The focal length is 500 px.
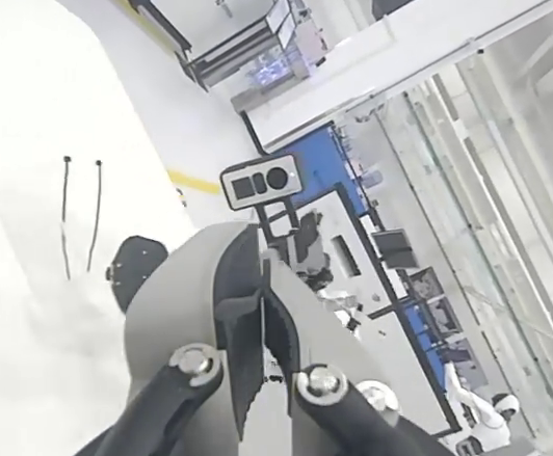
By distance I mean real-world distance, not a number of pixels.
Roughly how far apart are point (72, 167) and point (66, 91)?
115 millimetres

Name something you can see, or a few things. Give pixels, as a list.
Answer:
- thin black zip tie [63, 214]

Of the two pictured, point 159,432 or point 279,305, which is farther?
point 279,305

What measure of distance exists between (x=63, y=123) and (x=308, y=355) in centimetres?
48.3

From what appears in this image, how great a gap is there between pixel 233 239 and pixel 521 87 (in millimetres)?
5043

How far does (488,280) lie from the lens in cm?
495.2

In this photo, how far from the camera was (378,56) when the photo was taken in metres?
3.350

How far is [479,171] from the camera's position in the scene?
484.2 centimetres

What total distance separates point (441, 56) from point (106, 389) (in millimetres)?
3351

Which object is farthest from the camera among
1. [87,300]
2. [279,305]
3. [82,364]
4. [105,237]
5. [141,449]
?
[105,237]

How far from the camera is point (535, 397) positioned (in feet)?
16.012

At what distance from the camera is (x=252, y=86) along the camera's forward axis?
421.1 centimetres

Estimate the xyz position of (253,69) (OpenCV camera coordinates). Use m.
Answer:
(-0.206, -1.365, 4.176)

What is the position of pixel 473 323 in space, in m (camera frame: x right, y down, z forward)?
(2.026, 0.992, 4.932)

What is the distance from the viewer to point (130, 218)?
541 millimetres

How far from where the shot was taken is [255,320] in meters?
0.116

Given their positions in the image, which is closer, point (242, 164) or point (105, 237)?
point (242, 164)

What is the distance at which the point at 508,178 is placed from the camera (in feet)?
15.678
